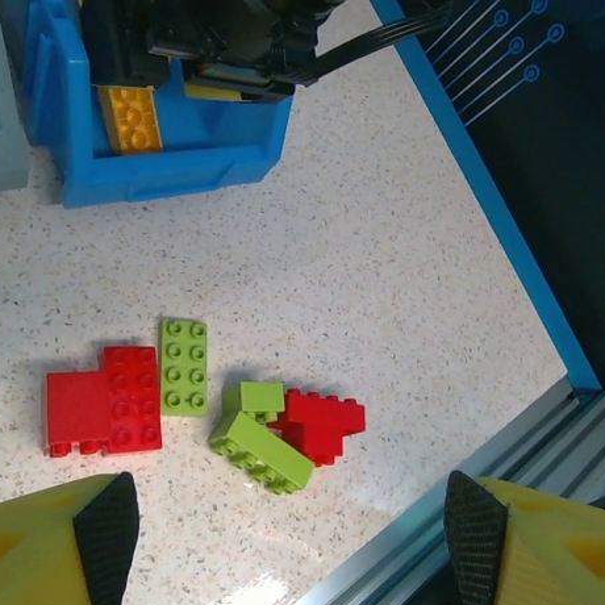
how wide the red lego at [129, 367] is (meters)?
About 0.028m across.
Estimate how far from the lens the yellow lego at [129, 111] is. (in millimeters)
The yellow lego at [129, 111] sits about 357mm away.
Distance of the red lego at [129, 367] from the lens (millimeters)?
The depth is 310mm.
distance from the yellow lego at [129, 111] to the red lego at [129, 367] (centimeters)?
Roughly 18.1cm.
